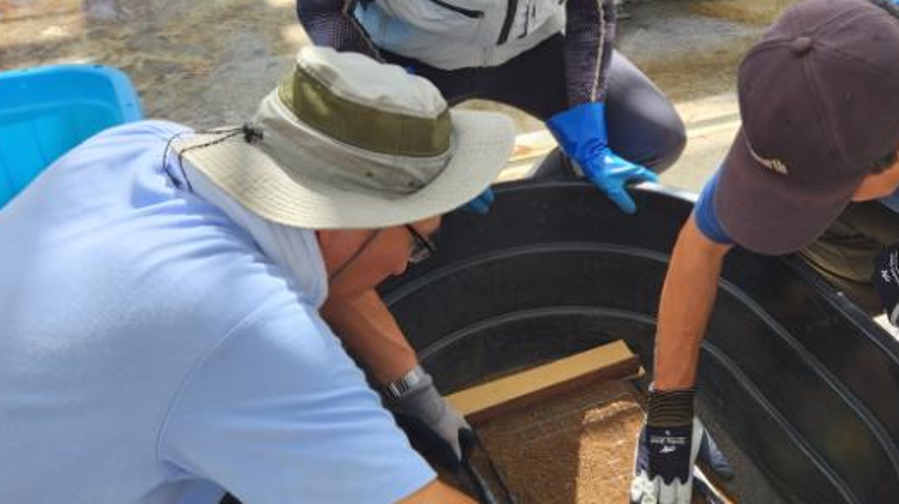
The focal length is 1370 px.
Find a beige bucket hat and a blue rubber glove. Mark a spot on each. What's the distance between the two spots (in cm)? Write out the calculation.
Beige bucket hat: at (352, 146), depth ~ 123.1 cm
Blue rubber glove: at (597, 151), depth ~ 194.4 cm
Difference in the image plane ~ 22.7 cm
Depth difference = 194.4 - 123.1 = 71.3 cm
Straight-line distance = sqrt(difference in the image plane**2 + depth difference**2) = sqrt(22.7**2 + 71.3**2) = 74.8 cm
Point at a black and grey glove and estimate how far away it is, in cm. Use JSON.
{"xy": [671, 460], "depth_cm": 165.1}
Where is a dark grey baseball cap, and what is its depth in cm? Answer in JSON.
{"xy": [817, 117], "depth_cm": 128.4}
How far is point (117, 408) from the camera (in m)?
1.166
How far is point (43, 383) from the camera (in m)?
1.163
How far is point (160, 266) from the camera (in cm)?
116.4
